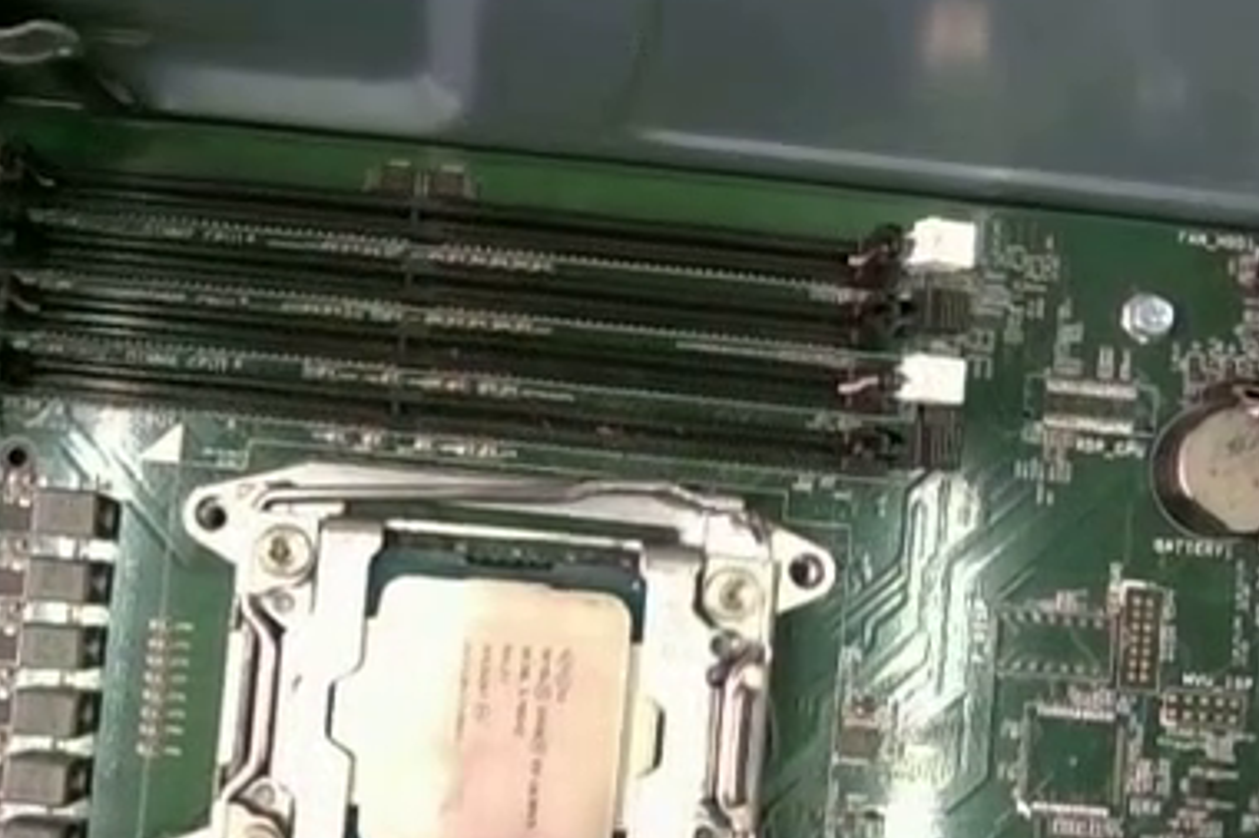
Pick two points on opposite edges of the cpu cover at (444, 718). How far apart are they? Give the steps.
Actual size ≈ 8.3 cm
Opposite edges: (225, 698), (763, 748)
Size in pixels = √((763 − 225)² + (748 − 698)²) = 540 px
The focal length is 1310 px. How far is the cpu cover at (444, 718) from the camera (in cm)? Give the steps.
Distance from the camera = focal length × actual size / size in pixels = 1310 × 8.3 / 540 = 20.1 cm
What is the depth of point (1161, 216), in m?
0.213
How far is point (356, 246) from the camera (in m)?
0.209
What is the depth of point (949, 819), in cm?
20.7
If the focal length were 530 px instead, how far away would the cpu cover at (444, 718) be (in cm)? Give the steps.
Distance from the camera = focal length × actual size / size in pixels = 530 × 8.3 / 540 = 8.1 cm
